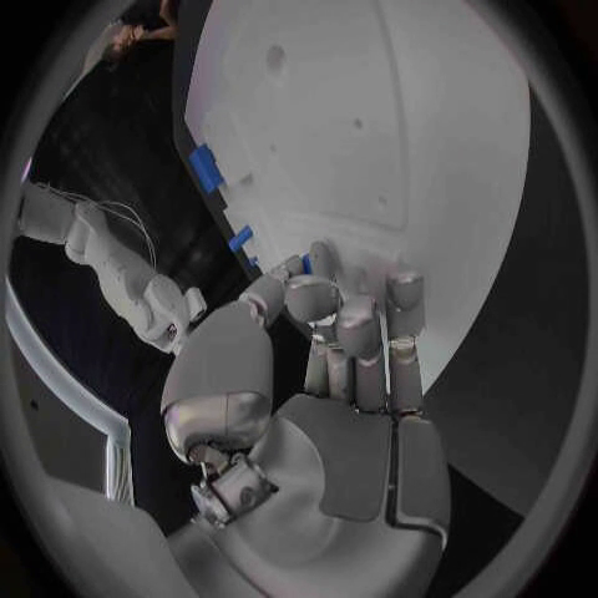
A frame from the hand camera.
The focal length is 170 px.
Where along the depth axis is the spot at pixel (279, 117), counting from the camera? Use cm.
Approx. 8.0 centimeters
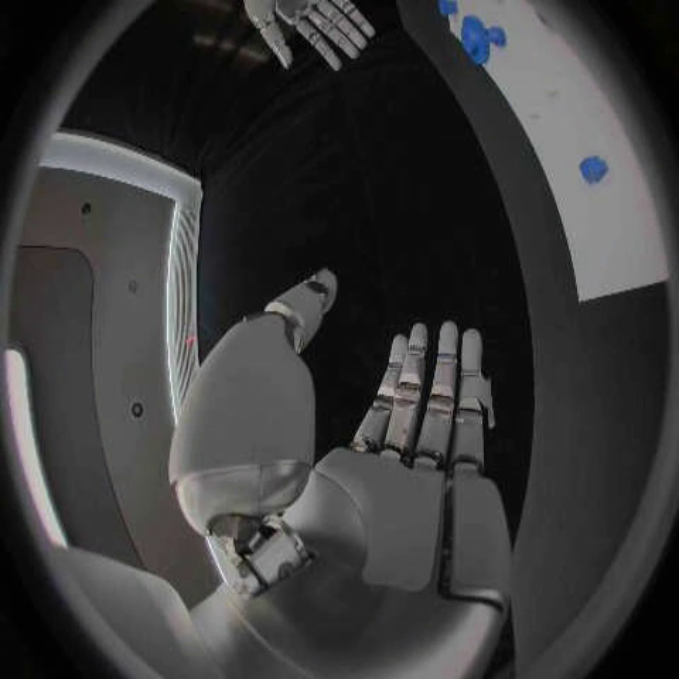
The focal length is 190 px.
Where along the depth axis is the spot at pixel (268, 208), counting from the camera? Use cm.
Approx. 86.4 centimeters
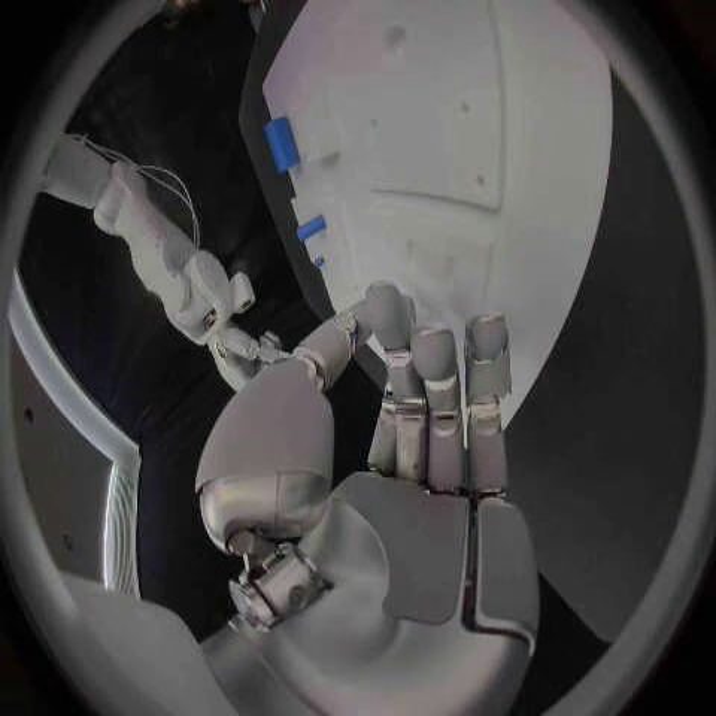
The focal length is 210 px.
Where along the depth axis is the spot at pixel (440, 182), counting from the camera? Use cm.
Approx. 9.3 centimeters
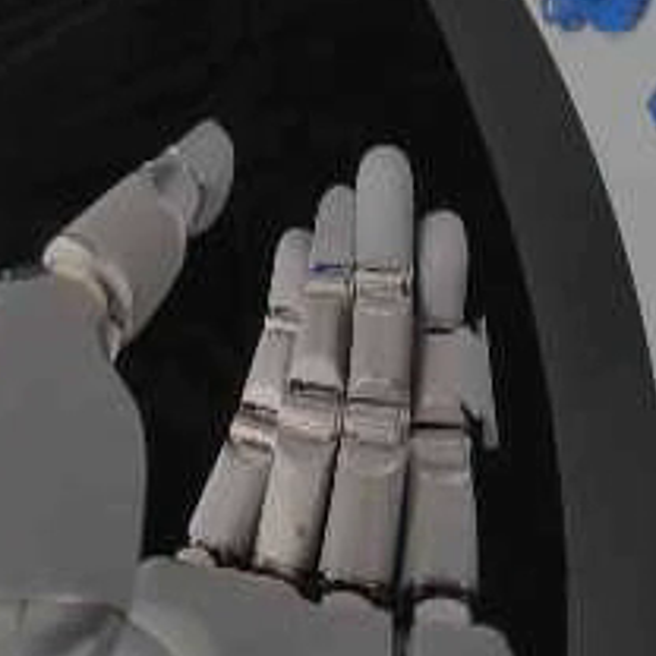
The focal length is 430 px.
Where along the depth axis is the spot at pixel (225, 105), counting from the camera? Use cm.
Approx. 79.0 centimeters
